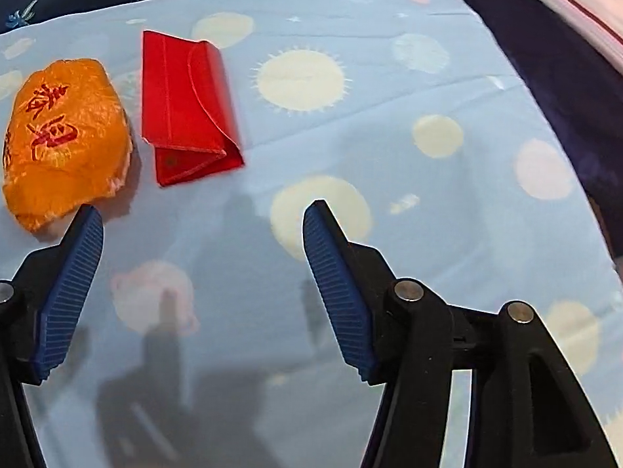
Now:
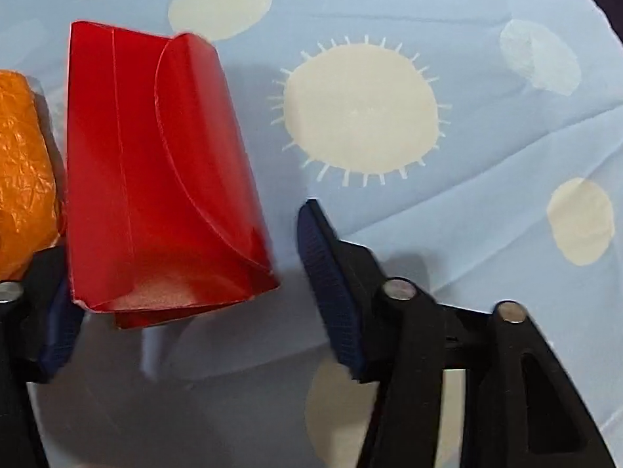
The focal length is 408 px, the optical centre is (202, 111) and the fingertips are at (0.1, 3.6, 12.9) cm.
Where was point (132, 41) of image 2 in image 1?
[175, 44]
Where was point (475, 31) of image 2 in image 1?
[378, 41]
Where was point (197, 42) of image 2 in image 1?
[210, 47]
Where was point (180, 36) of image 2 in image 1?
[201, 42]
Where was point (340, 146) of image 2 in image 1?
[287, 98]
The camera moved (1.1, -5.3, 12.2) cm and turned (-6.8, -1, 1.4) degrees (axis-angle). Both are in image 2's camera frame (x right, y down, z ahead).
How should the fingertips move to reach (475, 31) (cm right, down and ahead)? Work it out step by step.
Same point in image 1: (378, 41)
Lens distortion: too large to triangulate
Depth ≈ 15.3 cm
Right of the camera ≈ 12.5 cm
Down from the camera ≈ -3.7 cm
From the fingertips = (right, down, depth) − fingertips = (12.5, -3.7, 15.3) − (0.1, 3.6, 12.9) = (12.4, -7.3, 2.4) cm
Between the fingers? no
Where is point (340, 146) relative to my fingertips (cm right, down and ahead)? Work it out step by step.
Same point in image 1: (287, 98)
Lens distortion: small
Corrected for the turn = (287, 98) rotated by (6.8, 1, -1.4) degrees = (295, 47)
Disparity in y = 47 − 146 = -99 px
Pixels from centre = 47 − 111 = -64 px
Depth = (focal length × move down − pixels from centre × move ahead) ÷ disparity = (408 × (-5.3) − (-64) × 12.2) ÷ (-99) = (-2162.4 − (-780.8)) ÷ (-99) = -1381.6 ÷ (-99) = 14.0 cm
Right of the camera ≈ 4.9 cm
Down from the camera ≈ 1.3 cm
From the fingertips = (right, down, depth) − fingertips = (4.9, 1.3, 14.0) − (0.1, 3.6, 12.9) = (4.8, -2.3, 1.1) cm
Between the fingers? no
